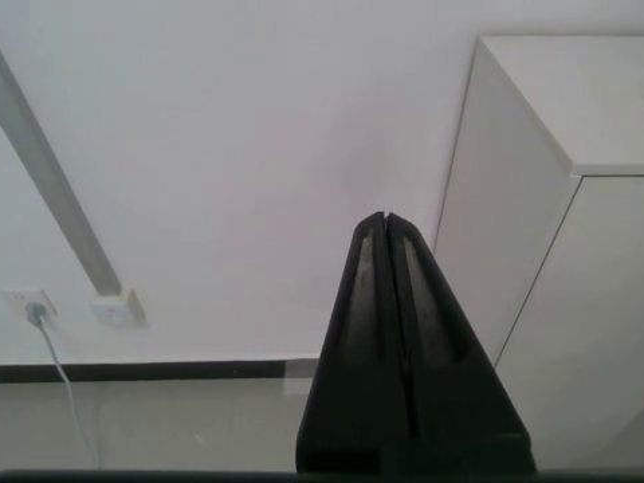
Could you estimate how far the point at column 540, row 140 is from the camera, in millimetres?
about 321mm
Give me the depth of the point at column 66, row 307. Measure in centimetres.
about 77.3cm
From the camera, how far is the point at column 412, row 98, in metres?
about 0.498m
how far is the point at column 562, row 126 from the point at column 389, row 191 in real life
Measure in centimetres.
about 29.4cm
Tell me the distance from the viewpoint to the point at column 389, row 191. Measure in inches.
about 23.2in
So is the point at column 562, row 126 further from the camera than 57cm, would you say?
no
